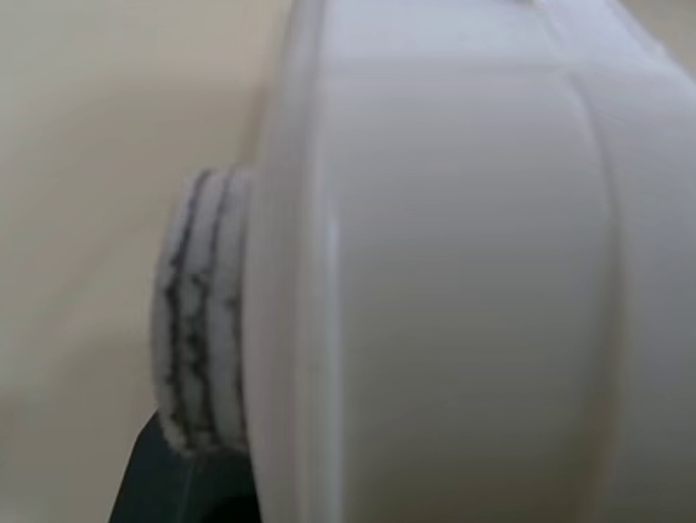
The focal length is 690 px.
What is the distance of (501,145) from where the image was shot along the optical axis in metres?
0.058

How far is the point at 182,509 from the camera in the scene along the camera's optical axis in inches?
2.69

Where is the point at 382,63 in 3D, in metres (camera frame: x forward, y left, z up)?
(0.067, -0.003, 0.019)

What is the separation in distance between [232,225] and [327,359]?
0.048 ft

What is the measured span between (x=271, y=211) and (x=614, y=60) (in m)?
0.038

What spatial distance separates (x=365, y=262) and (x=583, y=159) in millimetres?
20

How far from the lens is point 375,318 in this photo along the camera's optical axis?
2.18 inches

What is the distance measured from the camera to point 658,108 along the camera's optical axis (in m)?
0.062

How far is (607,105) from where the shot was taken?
61 mm

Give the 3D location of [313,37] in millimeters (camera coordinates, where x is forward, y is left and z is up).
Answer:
(72, 4, 24)

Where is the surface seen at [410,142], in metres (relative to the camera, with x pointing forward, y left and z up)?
(0.059, -0.005, 0.010)

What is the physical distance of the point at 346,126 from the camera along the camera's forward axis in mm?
61

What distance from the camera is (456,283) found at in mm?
55

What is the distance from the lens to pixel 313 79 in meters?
0.066

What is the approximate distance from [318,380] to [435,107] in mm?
26

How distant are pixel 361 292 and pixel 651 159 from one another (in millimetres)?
27

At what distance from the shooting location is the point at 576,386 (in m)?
0.054
